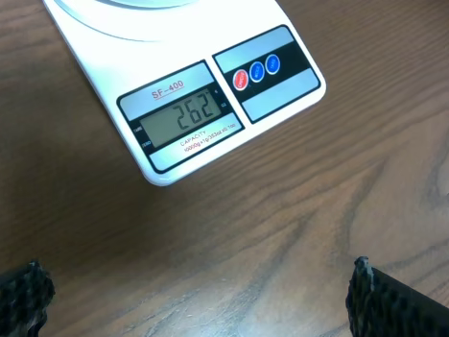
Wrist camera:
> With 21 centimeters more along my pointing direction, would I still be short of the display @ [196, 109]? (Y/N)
N.
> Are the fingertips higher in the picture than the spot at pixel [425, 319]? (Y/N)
Y.
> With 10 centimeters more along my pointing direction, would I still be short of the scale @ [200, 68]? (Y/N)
Y.
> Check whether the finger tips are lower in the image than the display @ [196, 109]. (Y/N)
Y.
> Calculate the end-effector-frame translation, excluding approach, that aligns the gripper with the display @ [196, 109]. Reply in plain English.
Just 0.3 centimeters to the left and 2.0 centimeters up.
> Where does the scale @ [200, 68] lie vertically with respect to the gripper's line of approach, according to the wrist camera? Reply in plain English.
4.3 centimeters up relative to the gripper axis.
